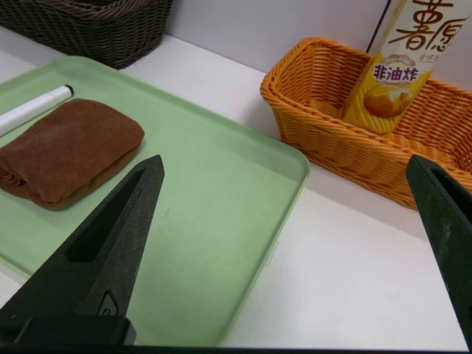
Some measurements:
Pretend the robot grabs the brown towel @ (75, 148) and brings it to the tray @ (237, 173). Does the gripper carry it left or right in the frame? right
In this gripper camera view, is the brown towel @ (75, 148) too wide to fit between fingers that open to 7 centimeters? Answer yes or no. yes
